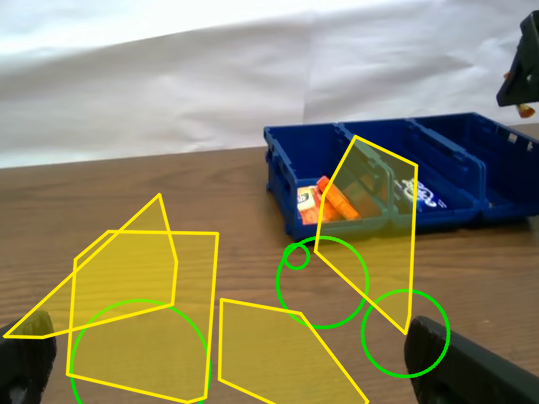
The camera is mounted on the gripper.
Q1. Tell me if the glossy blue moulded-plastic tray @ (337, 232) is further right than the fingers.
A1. yes

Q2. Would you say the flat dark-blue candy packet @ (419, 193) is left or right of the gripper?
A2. right

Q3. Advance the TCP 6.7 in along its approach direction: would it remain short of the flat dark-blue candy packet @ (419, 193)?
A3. yes

